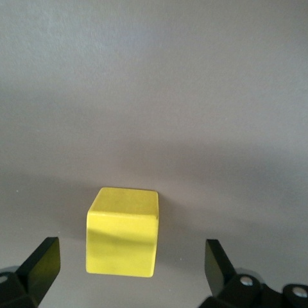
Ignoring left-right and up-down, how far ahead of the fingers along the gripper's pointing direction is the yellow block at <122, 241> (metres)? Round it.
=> Approx. 0.01 metres.
